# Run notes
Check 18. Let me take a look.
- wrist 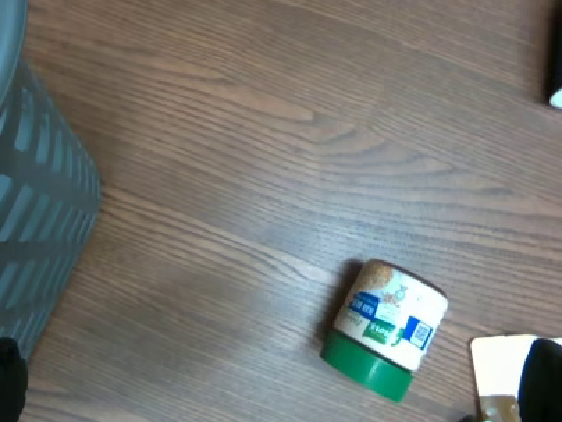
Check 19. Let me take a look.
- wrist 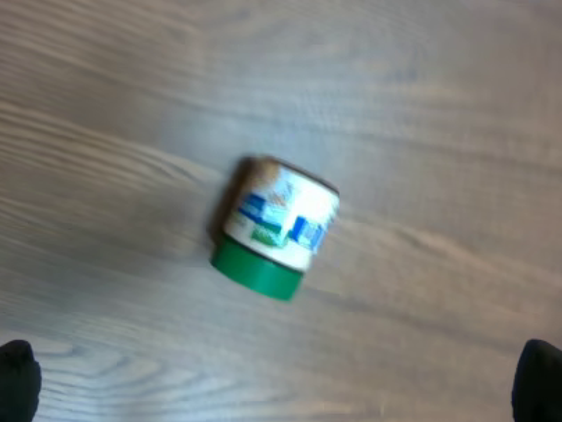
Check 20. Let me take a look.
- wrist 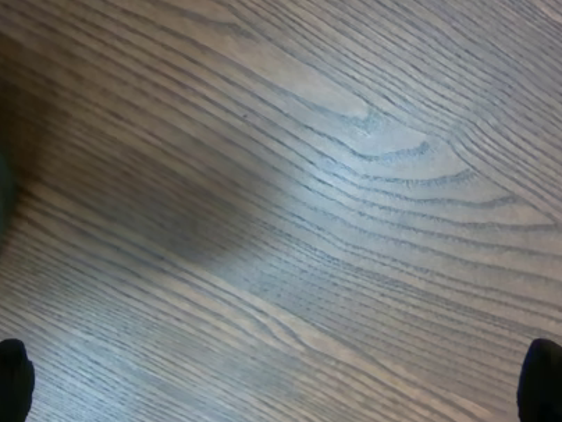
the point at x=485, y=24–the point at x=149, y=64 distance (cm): 17.9
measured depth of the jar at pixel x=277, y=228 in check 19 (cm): 29.2
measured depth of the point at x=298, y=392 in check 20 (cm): 27.2
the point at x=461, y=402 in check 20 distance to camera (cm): 28.7
